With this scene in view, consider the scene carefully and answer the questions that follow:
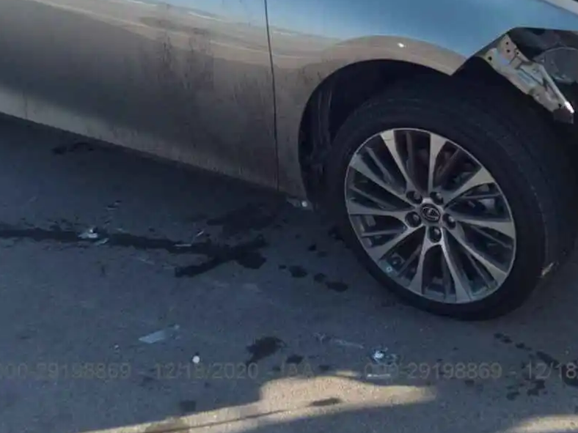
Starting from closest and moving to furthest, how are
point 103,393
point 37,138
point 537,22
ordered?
point 537,22 → point 103,393 → point 37,138

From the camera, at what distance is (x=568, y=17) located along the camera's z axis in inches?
118

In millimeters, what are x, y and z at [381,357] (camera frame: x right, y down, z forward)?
(303, 452, 3540)

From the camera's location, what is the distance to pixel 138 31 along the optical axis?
3953 mm

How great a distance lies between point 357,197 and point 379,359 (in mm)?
540

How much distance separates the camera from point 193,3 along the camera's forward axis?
147 inches

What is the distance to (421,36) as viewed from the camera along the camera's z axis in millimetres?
3195

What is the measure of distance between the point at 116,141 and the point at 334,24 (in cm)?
131

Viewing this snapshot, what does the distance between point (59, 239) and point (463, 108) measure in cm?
202

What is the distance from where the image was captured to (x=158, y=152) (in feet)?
13.8

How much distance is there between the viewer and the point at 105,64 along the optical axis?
4144 mm

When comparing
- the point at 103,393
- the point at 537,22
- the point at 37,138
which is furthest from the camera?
the point at 37,138

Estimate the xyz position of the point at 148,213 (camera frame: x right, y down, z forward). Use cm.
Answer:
(-59, -2, 464)

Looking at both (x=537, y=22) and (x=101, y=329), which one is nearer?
(x=537, y=22)

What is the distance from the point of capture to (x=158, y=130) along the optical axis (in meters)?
4.14

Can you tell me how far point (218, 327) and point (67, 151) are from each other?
1902 millimetres

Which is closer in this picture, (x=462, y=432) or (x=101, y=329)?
(x=462, y=432)

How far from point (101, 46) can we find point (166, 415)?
147 cm

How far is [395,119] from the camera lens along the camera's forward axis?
338 cm

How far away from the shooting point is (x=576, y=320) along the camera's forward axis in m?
3.55

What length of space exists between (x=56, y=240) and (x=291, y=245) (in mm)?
1019

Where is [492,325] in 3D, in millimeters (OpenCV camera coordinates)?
(678, 360, 3596)

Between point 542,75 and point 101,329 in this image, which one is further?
point 101,329
